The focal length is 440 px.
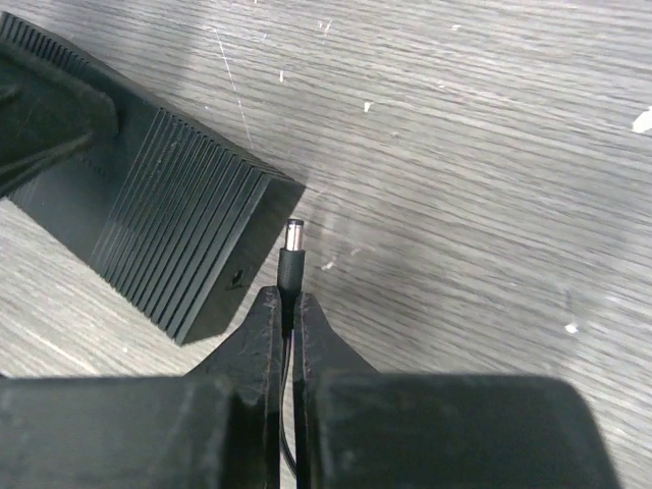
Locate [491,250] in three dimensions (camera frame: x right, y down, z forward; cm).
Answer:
(5.2, 0.2, 14.1)

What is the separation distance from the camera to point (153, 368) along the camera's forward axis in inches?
7.09

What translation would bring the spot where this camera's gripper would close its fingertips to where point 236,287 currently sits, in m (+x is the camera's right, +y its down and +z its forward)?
(-0.020, -0.004, 0.008)

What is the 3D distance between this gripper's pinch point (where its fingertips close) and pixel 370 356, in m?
0.033

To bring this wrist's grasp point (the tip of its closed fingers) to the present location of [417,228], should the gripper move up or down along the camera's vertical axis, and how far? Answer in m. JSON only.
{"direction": "up", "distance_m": 0.025}

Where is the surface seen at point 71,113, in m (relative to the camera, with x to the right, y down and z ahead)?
(-0.079, -0.041, 0.132)

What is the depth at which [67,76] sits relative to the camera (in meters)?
0.128

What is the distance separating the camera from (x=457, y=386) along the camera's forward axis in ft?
0.113

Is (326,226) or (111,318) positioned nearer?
(326,226)

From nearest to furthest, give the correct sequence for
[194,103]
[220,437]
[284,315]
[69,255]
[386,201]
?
[220,437] < [284,315] < [386,201] < [194,103] < [69,255]

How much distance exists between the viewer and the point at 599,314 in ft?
0.434

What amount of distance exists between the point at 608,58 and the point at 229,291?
13.6cm

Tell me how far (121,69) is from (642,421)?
22.4 centimetres

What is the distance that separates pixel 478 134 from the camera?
14.2cm

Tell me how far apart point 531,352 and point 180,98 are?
15.7 cm

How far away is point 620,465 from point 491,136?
0.104 meters

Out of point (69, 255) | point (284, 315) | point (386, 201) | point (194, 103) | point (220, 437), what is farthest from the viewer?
point (69, 255)

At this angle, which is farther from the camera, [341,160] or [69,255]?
[69,255]

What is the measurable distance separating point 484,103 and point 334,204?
0.188 feet

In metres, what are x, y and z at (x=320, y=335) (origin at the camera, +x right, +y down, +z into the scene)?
(-0.001, 0.021, 0.102)

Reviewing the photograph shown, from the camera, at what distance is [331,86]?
156 millimetres

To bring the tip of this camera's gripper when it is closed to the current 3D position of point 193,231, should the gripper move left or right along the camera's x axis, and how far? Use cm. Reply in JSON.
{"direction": "left", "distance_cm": 3.2}

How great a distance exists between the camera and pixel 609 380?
0.432 feet

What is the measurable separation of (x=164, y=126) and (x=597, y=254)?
0.460 feet

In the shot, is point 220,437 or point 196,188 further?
point 196,188

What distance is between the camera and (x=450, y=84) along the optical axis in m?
0.144

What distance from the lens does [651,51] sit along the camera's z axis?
0.128 m
